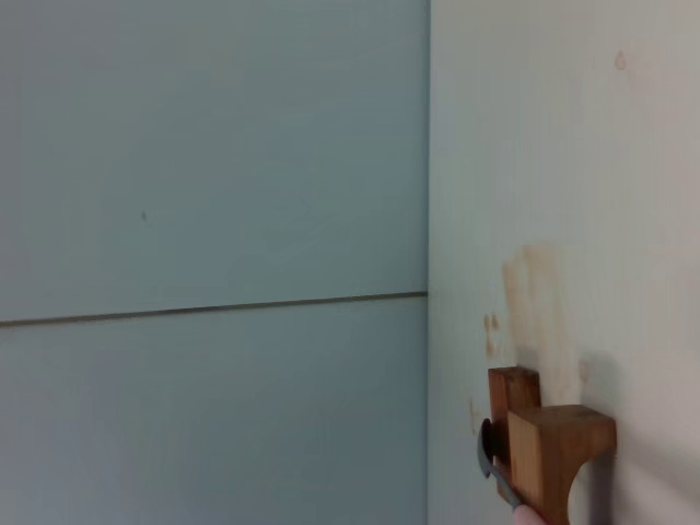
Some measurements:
Guess how far point (601, 165) is from the lens.
Answer: 247 millimetres
If I'm looking through this camera, how far away is point (593, 210)?
Answer: 255 millimetres
From the viewpoint of this shot, is point (221, 441) under 700 millimetres away? Yes or no?
Answer: yes
What's the depth of point (559, 46) in this frame?
Answer: 278 millimetres
Checking: how far is point (517, 218) from my camera right now?
Answer: 337 millimetres
Depth check: which is nearer the camera, point (585, 78) or point (101, 83)?
Answer: point (585, 78)
